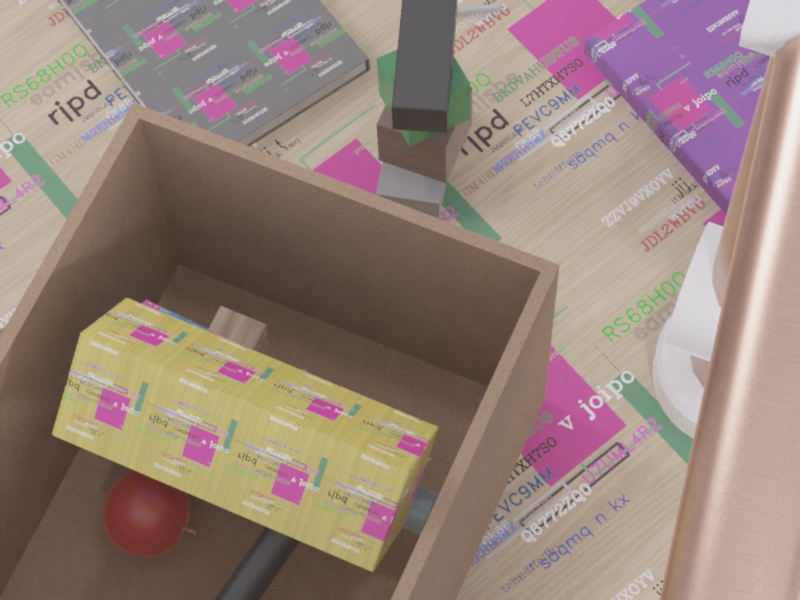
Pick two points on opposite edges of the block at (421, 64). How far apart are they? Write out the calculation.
Real size ≈ 3.9 cm
Edges: (396, 62), (452, 67)
Size in the image = √((452 - 396)² + (67 - 62)²) = 56 px
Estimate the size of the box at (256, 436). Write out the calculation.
Real size ≈ 22.0 cm
Edges: (73, 361), (411, 501)
Size in the image = √((411 - 73)² + (501 - 361)²) = 366 px
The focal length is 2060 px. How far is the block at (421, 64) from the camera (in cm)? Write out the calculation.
Distance = focal length × real size / size in the image = 2060 × 3.9 / 56 = 143.5 cm
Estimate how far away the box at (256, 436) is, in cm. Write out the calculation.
Distance = focal length × real size / size in the image = 2060 × 22.0 / 366 = 123.8 cm
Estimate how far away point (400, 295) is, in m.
1.415
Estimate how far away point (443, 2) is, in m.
1.445
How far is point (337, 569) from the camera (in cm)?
143.6
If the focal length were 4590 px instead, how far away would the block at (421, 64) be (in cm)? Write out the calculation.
Distance = focal length × real size / size in the image = 4590 × 3.9 / 56 = 319.7 cm
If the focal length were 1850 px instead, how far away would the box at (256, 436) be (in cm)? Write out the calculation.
Distance = focal length × real size / size in the image = 1850 × 22.0 / 366 = 111.2 cm
